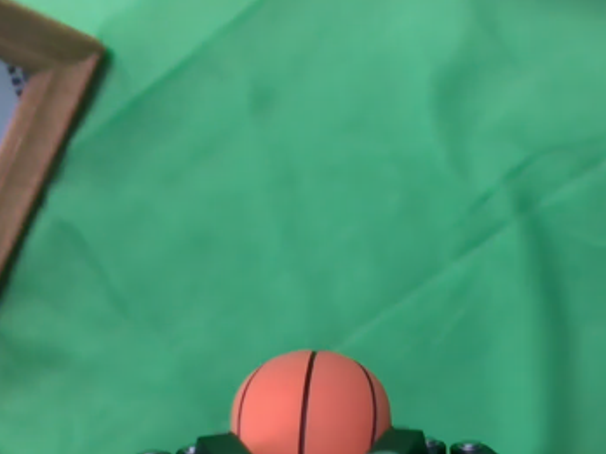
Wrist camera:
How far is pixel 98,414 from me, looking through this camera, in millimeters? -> 471 millimeters
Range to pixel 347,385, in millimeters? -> 161 millimeters
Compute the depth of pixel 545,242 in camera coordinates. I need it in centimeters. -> 40.8 centimeters
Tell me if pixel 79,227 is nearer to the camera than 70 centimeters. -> Yes
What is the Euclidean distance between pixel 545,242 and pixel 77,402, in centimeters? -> 28.6 centimeters
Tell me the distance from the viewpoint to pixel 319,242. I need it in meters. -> 0.435 meters
